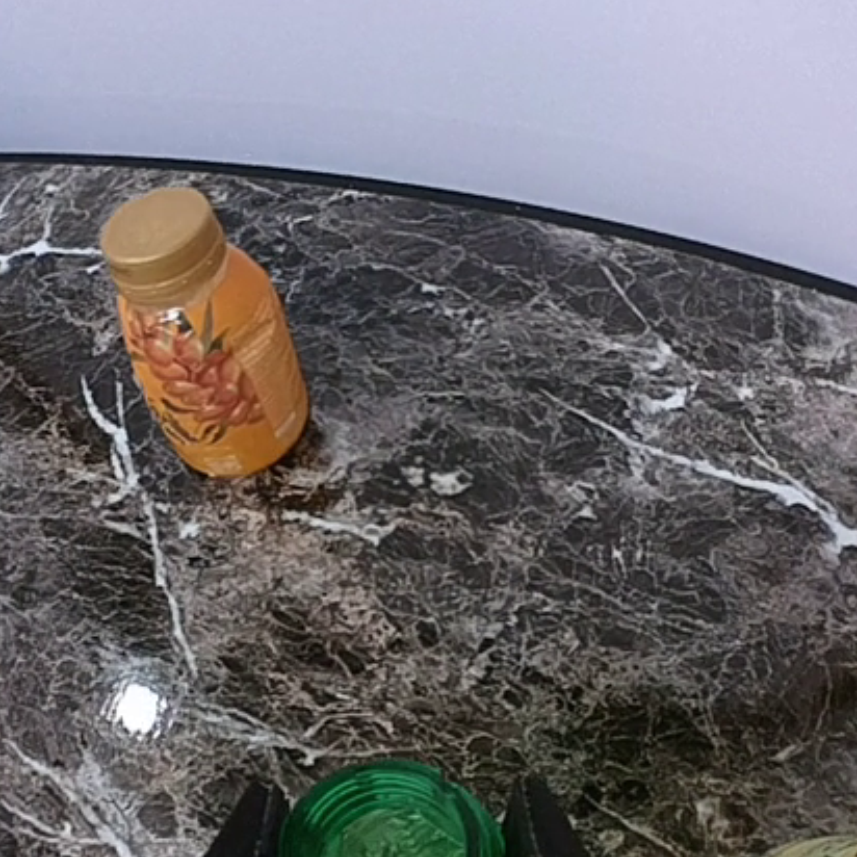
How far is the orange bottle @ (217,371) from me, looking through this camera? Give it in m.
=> 0.243 m.
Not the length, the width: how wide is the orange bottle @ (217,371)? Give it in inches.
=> 2.2 in.
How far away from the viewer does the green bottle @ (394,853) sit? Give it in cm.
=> 7.9 cm.
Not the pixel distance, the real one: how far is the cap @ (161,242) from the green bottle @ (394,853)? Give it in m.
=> 0.189 m.
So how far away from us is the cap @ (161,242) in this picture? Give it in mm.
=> 210 mm.
